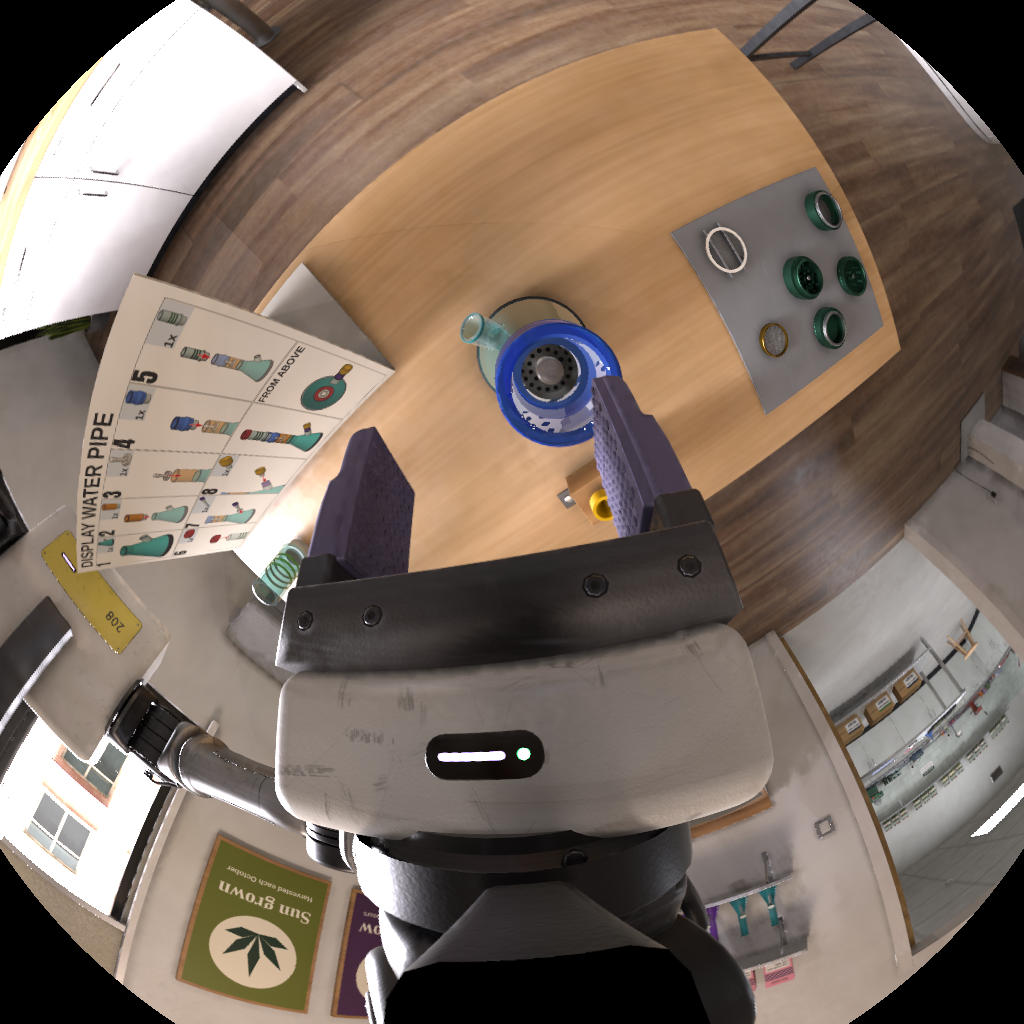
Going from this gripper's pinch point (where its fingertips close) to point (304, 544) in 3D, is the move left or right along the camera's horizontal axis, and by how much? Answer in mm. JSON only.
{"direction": "left", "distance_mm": 310}

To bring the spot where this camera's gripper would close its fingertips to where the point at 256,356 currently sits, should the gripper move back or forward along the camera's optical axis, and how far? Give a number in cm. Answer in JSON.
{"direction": "forward", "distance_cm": 11.2}

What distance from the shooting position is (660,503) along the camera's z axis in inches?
3.01

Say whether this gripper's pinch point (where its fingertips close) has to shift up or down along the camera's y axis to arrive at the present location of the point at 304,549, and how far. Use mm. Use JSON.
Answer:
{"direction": "down", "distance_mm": 82}

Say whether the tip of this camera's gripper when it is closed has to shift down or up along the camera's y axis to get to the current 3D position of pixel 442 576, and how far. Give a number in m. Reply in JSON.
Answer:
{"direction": "down", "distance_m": 0.038}

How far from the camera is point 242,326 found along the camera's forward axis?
0.20 metres

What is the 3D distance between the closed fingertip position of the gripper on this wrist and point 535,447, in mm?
311

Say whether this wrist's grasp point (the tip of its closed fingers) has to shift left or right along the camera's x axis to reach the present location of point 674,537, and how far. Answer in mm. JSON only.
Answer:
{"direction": "right", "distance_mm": 38}

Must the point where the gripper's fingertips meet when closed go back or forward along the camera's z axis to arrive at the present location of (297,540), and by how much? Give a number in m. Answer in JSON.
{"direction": "forward", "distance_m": 0.371}

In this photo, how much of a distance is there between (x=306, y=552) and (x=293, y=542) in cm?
2.6

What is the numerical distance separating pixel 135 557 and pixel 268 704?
54.67 inches

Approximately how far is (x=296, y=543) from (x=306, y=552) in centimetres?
2.1

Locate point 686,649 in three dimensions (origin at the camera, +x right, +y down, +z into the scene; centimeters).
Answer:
(2.8, 2.2, 5.2)

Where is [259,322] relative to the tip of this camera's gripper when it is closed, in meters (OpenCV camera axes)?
(-0.190, -0.122, 0.085)

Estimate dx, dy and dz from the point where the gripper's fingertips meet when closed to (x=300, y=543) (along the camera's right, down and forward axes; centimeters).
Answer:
(-31.5, 7.3, 36.9)

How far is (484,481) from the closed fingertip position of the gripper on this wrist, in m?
0.33

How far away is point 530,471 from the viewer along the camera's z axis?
44.8 cm

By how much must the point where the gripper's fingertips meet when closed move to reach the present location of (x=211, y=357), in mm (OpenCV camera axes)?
(-232, -98, 78)

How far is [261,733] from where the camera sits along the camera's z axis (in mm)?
1147

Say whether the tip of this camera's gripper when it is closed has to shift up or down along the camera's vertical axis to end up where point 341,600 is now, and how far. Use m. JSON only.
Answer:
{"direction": "down", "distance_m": 0.044}
